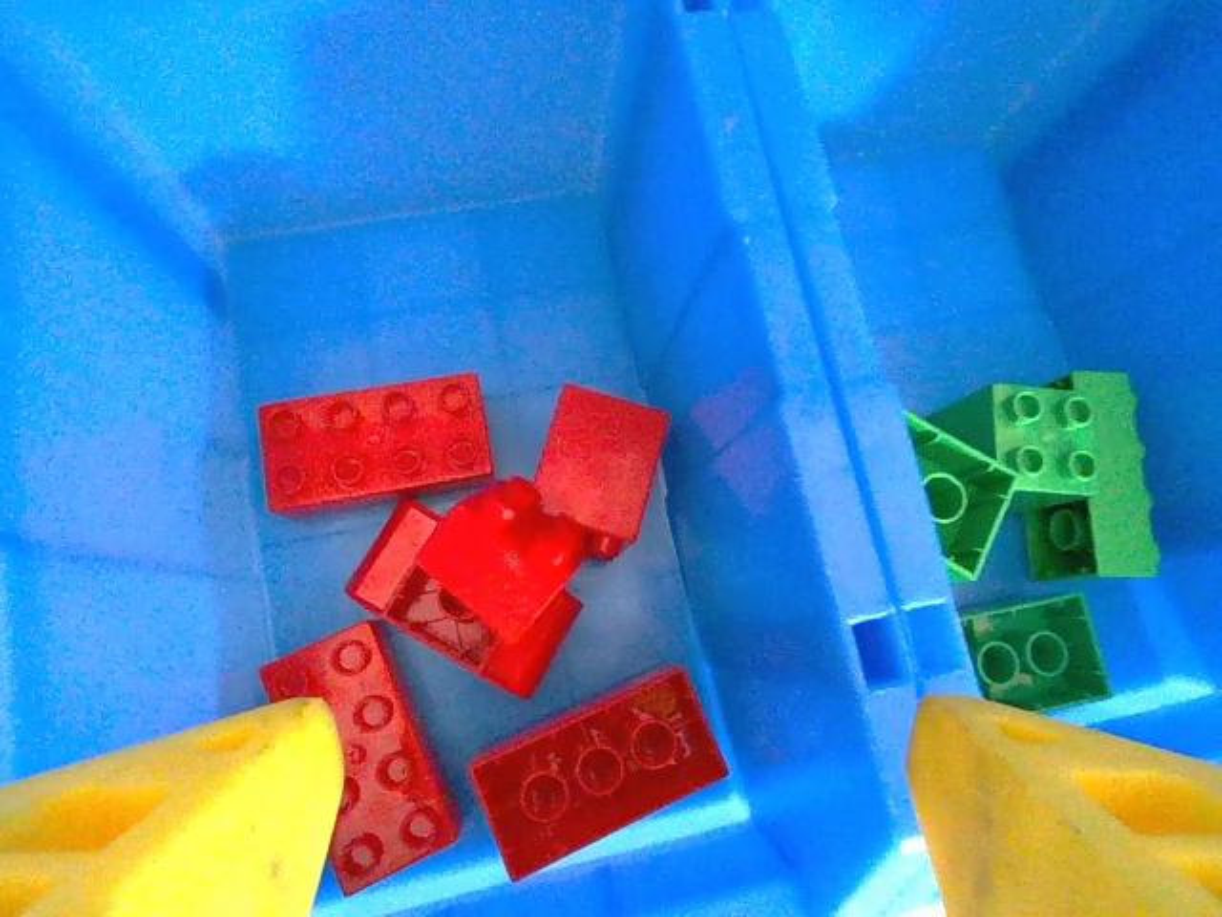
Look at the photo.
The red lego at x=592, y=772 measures 3cm across.
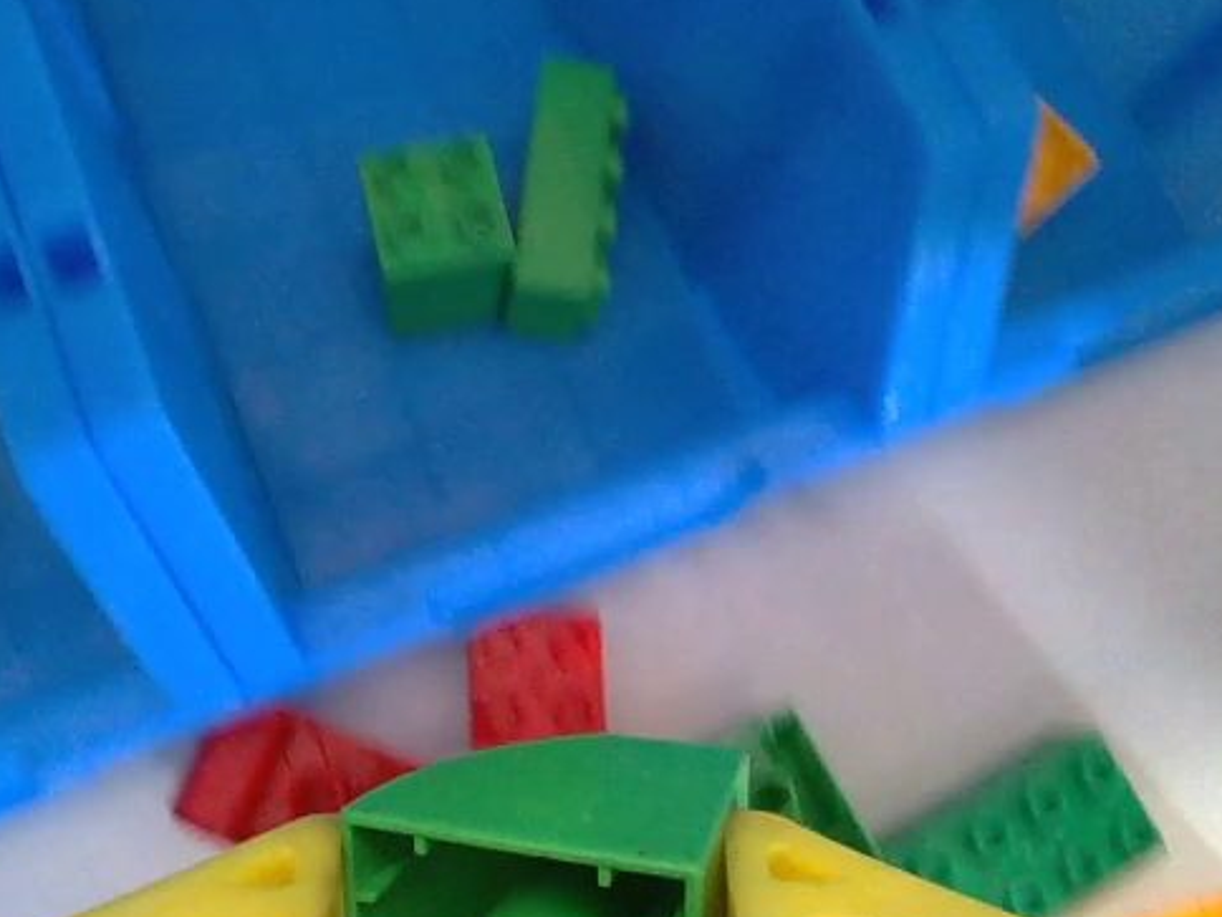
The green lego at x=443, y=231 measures 3cm across.
